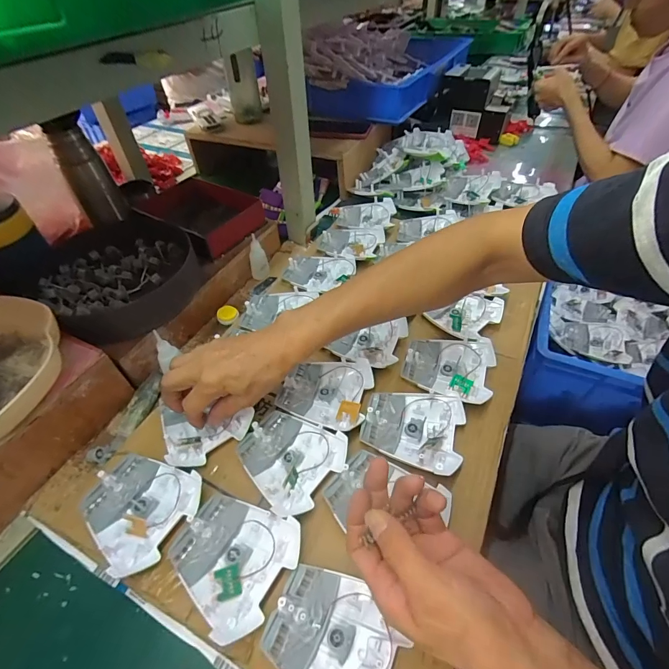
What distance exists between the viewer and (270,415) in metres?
0.441

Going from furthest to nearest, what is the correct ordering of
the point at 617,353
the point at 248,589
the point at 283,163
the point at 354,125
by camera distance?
the point at 354,125
the point at 617,353
the point at 283,163
the point at 248,589

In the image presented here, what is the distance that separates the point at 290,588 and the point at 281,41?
611 mm

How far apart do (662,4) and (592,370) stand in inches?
25.90

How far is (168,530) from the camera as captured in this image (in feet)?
1.174

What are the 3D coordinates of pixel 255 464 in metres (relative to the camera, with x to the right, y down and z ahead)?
(-0.087, 0.143, 0.405)

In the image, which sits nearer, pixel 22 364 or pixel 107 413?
pixel 22 364

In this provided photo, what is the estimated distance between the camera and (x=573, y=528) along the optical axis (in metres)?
0.428

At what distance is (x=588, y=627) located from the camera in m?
0.377

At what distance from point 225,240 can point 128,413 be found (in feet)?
0.949

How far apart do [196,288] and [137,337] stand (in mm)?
104

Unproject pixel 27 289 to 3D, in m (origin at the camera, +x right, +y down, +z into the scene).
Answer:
(-0.444, -0.065, 0.532)

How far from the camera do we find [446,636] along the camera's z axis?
22.1 cm

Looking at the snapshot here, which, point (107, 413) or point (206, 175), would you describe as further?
point (206, 175)

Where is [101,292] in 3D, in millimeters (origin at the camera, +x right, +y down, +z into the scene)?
(-316, -57, 500)

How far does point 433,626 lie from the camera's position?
225 mm

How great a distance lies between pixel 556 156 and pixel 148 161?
1.041 metres

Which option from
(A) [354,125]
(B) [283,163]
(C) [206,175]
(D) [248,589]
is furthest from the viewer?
(C) [206,175]

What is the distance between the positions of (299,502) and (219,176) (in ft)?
2.783

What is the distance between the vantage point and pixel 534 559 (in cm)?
46.8

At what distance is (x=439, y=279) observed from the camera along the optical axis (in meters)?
0.368

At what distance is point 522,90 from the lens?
53.92 inches

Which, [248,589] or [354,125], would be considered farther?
[354,125]
